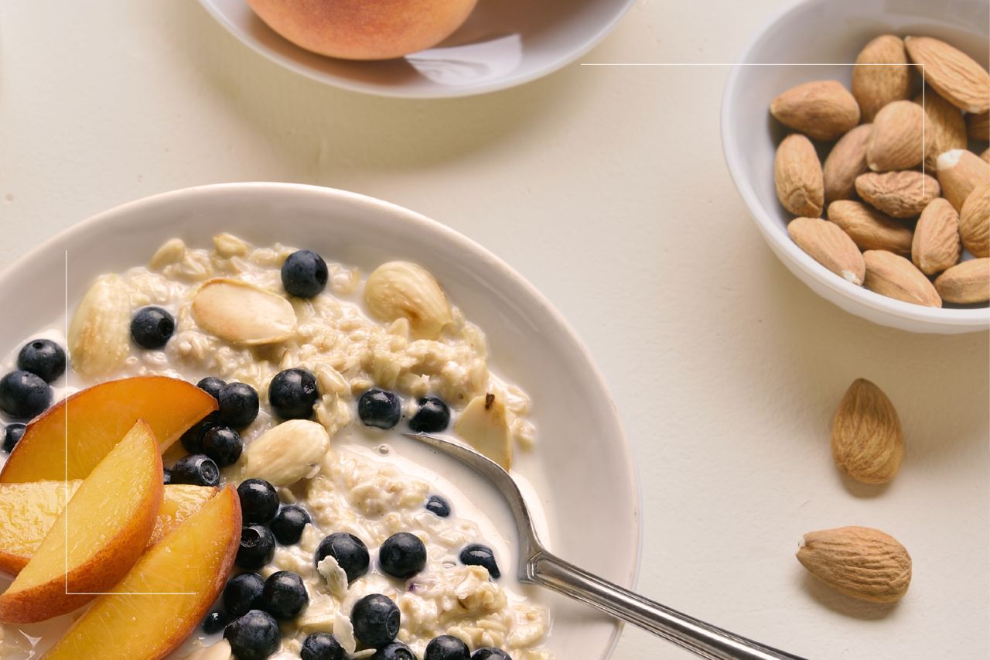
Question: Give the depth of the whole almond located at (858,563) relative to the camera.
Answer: 31.8cm.

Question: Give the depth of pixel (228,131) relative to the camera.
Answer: 35.0cm.

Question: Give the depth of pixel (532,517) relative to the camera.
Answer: 30.6cm.

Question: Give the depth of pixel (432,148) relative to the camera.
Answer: 35.4cm.

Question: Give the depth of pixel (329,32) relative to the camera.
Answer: 33.4cm.

